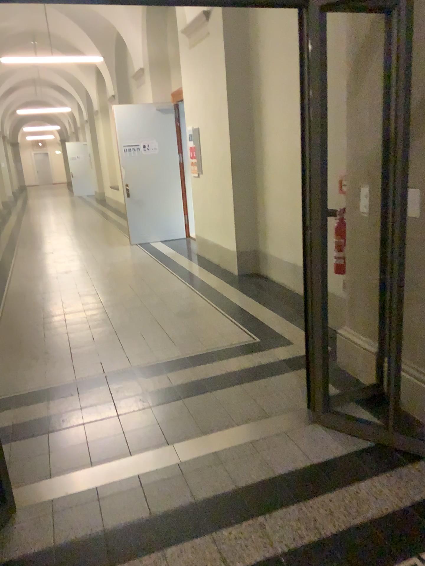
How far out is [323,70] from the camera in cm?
210

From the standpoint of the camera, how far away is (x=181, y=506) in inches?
80.9

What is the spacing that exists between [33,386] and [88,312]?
1.53 metres

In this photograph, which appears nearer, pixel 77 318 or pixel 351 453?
pixel 351 453

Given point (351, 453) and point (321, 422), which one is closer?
point (351, 453)

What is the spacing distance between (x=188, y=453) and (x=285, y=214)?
303 cm

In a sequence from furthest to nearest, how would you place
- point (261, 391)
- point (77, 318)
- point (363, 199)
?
point (77, 318) → point (261, 391) → point (363, 199)

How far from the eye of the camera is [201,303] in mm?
4750

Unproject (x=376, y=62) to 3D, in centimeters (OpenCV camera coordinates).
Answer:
(86, -113, 246)

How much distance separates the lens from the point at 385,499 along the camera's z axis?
2000 mm

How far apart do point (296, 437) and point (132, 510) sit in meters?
0.92

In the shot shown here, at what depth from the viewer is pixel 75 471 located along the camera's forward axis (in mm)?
2340

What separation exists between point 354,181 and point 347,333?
0.99 meters

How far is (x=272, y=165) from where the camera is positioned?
4953 millimetres

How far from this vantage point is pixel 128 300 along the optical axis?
4.98 m

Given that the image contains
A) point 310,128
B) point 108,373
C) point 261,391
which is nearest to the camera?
point 310,128

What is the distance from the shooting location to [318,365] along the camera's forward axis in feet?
8.13

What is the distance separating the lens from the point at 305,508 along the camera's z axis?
199 centimetres

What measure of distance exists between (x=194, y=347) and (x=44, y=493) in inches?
68.8

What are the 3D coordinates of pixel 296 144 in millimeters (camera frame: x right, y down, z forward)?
(829, -1298, 4574)

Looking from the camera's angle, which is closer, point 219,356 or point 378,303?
point 378,303

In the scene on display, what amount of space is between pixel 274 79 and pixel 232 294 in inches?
87.9

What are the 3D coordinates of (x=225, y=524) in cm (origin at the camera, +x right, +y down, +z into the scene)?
(6, 103, 195)
